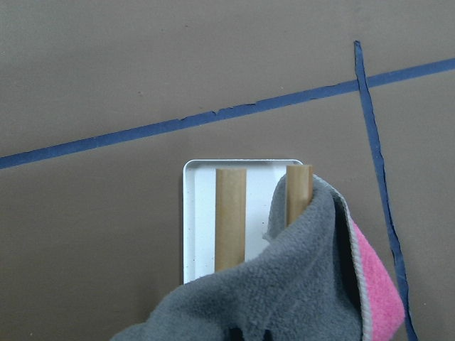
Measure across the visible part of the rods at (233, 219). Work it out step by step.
Actual span ≈ 1.5 cm
Edge pixels: (216, 219), (245, 220)
Span in pixels = √((245 − 216)² + (220 − 219)²) = 29 px
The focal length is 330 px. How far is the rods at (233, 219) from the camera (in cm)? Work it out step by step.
Depth = focal length × actual span / span in pixels = 330 × 1.5 / 29 = 17.1 cm
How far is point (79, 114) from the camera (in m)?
0.288
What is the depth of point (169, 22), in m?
0.288
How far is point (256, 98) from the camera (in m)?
0.293
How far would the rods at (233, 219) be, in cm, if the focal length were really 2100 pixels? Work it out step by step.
Depth = focal length × actual span / span in pixels = 2100 × 1.5 / 29 = 108.6 cm
